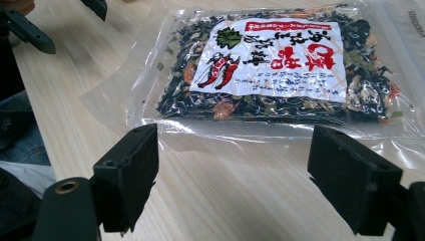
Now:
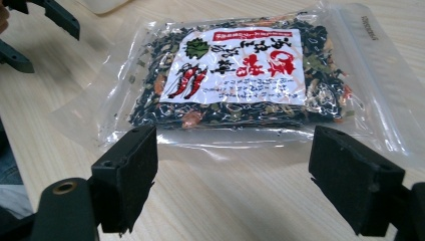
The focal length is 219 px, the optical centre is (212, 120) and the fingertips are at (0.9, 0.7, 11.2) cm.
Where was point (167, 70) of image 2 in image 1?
[197, 59]
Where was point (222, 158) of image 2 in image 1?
[253, 152]
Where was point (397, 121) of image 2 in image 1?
out of view
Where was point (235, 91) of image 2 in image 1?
[269, 84]
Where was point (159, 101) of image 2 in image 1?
[189, 90]
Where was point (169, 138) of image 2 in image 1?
[199, 128]
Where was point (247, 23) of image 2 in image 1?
[281, 14]
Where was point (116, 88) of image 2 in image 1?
[144, 75]
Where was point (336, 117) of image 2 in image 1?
[381, 118]
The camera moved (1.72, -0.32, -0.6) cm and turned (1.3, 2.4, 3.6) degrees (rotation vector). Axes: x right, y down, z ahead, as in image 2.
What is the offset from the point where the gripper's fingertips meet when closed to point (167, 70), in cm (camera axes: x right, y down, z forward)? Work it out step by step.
Match in image 1: (197, 59)
Lens distortion: small
Without the rotation = (197, 59) rotated by (-1.3, -2.4, -3.6) degrees = (184, 65)
Disparity in x = 184 - 167 = 17 px
Pixels from centre = 184 - 212 = -28 px
Depth = (focal length * move right - pixels from centre * move ahead) / disparity = (219 * 1.72 - (-28) * (-0.6)) / 17 = (376.68 - 16.8) / 17 = 359.88 / 17 = 21.2 cm
Right of the camera = (x - centre x) * depth / focal length = (167 - 212) * 21.2 / 219 = -4.4 cm
Down from the camera = (y - centre y) * depth / focal length = (70 - 120) * 21.2 / 219 = -4.8 cm
Offset = (right, down, depth) - fingertips = (-4.4, -4.8, 21.2) - (0.9, 0.7, 11.2) = (-5.3, -5.5, 10.0) cm
Between the fingers? no
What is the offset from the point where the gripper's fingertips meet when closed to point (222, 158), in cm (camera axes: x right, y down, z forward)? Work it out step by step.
Match in image 1: (253, 152)
Lens distortion: small
Without the rotation = (253, 152) rotated by (-1.3, -2.4, -3.6) degrees = (246, 154)
Disparity in x = 246 - 222 = 24 px
Pixels from centre = 246 - 212 = 34 px
Depth = (focal length * move right - pixels from centre * move ahead) / disparity = (219 * 1.72 - 34 * (-0.6)) / 24 = (376.68 - (-20.4)) / 24 = 397.08 / 24 = 16.5 cm
Right of the camera = (x - centre x) * depth / focal length = (222 - 212) * 16.5 / 219 = 0.8 cm
Down from the camera = (y - centre y) * depth / focal length = (158 - 120) * 16.5 / 219 = 2.9 cm
Offset = (right, down, depth) - fingertips = (0.8, 2.9, 16.5) - (0.9, 0.7, 11.2) = (-0.1, 2.2, 5.3) cm
Between the fingers? no
